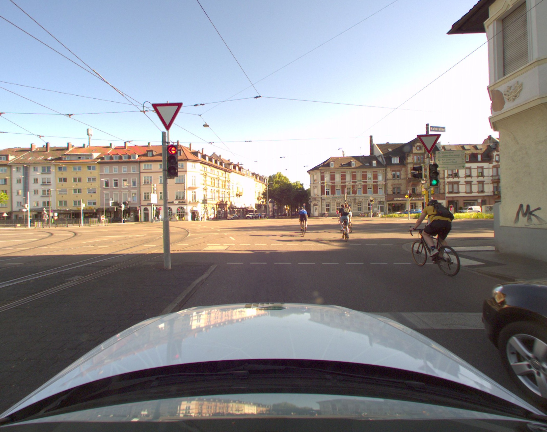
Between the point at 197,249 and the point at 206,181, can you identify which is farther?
the point at 206,181

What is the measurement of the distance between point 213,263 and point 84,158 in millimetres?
67813

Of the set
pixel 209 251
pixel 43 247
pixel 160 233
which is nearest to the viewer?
pixel 209 251

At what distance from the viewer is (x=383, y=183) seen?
191ft

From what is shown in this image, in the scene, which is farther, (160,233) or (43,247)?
(160,233)

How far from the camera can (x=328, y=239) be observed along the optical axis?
40.7 feet

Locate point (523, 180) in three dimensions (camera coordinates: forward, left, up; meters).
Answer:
(7.22, -7.00, 1.00)

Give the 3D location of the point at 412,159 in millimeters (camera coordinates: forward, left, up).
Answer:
(57991, -32096, 12875)

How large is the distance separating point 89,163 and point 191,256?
211ft

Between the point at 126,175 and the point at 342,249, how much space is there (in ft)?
200

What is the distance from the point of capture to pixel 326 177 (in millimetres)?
58259

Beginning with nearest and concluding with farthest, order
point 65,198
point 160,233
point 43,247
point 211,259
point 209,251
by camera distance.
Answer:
point 211,259 → point 209,251 → point 43,247 → point 160,233 → point 65,198

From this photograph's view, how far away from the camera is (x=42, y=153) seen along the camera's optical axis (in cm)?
5865

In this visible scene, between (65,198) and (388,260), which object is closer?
(388,260)

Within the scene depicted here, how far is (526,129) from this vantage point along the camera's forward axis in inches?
276

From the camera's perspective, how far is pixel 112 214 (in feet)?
185

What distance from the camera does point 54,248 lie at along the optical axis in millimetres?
10074

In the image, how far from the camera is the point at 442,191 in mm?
58928

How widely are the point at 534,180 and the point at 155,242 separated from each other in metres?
14.0

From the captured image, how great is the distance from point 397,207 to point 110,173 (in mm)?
69923

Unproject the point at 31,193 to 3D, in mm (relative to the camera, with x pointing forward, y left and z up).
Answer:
(55638, 58042, 5240)

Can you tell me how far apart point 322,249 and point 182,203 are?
53.1 m

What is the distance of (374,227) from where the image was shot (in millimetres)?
19414
